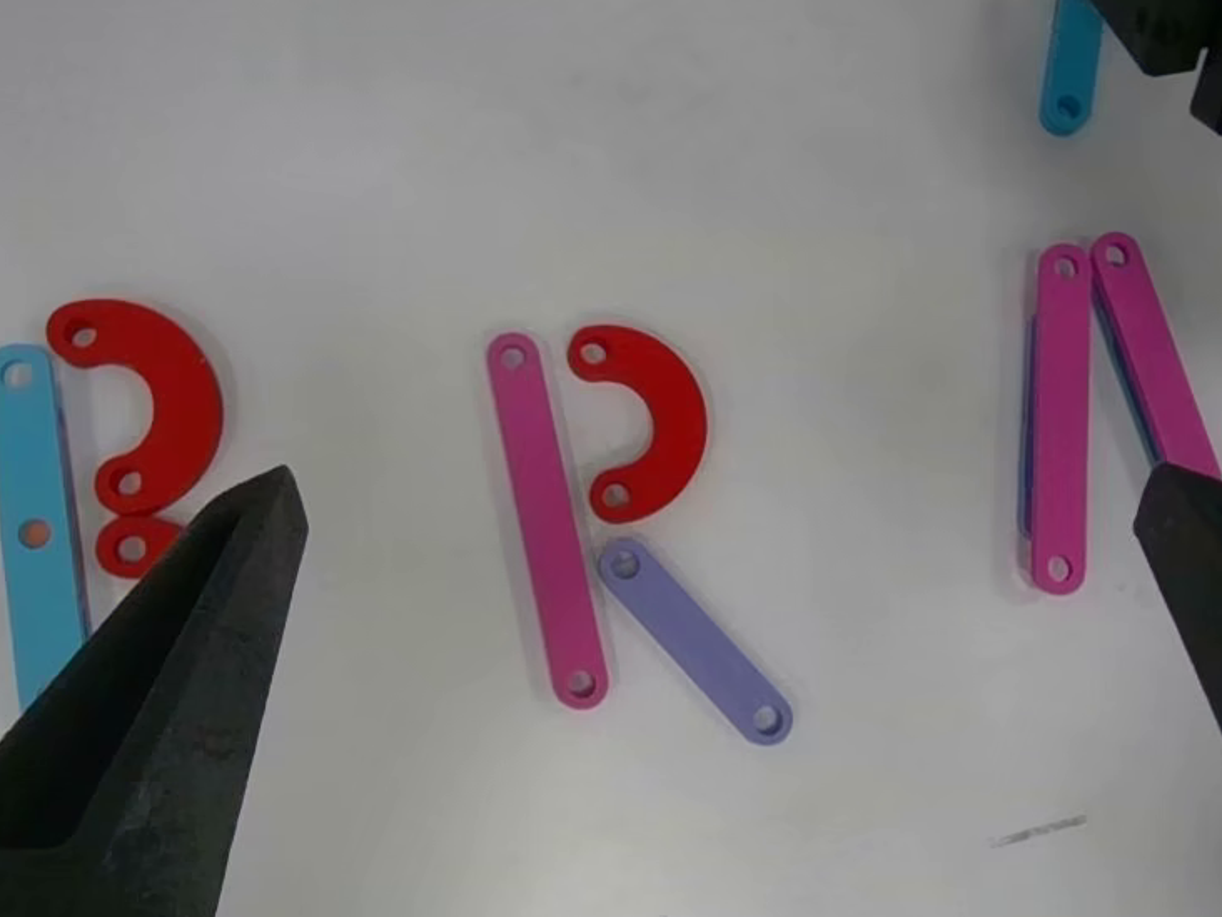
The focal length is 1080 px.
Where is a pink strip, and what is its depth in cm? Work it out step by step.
Location: (515, 351)
Opposite edges: (510, 332), (585, 707)
Size in the image = sqrt((585 - 510)^2 + (707 - 332)^2) = 382 px
True size: about 13.0 cm
Distance = focal length * true size / size in the image = 1080 * 13.0 / 382 = 36.8 cm
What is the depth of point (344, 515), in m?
0.357
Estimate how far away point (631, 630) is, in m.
0.366
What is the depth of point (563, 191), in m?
0.385
